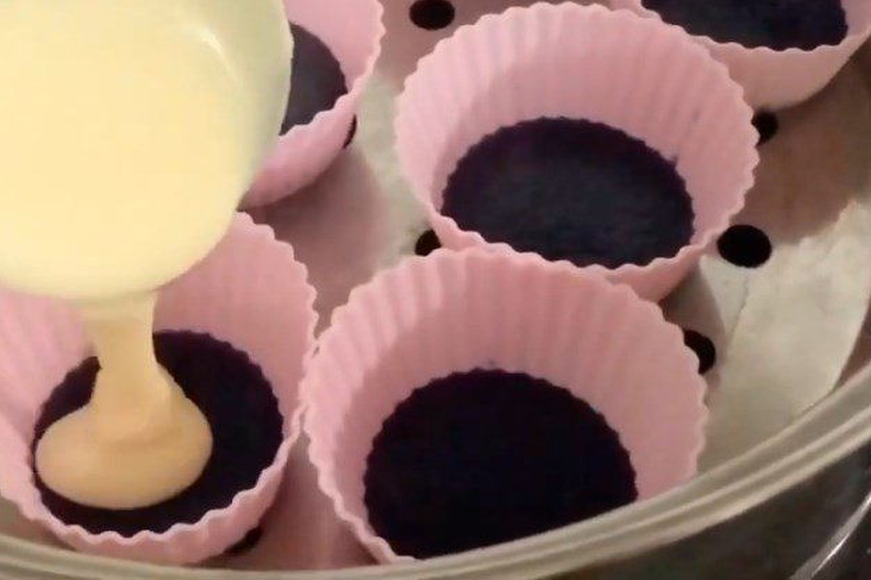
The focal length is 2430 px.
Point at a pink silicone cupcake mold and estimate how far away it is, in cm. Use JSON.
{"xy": [509, 340], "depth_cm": 43.6}
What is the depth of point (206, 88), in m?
0.350
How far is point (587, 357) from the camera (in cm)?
43.1
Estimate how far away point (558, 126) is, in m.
0.478
